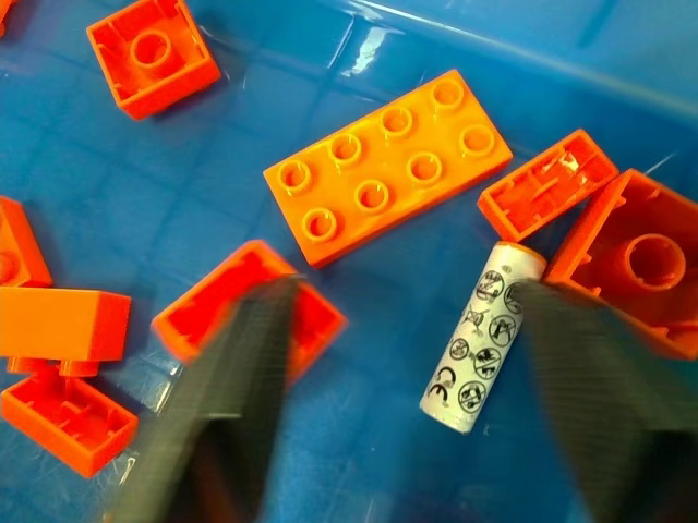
> Less than 20 cm between the lens and the point at (x=20, y=159)? (yes/no)
Yes
> For this image, determine the depth of the point at (x=227, y=158). Answer in centimeters.
13.9 cm
> Compare the depth of the point at (x=546, y=156) and the point at (x=85, y=83); which is closer to the camera?
The point at (x=546, y=156)
> Find the distance between the point at (x=485, y=469) and the camera. Answer in centimeters.
11.5 cm
> what is distance between the point at (x=227, y=158) and the point at (x=485, y=469)
Answer in centimeters.
12.0 cm
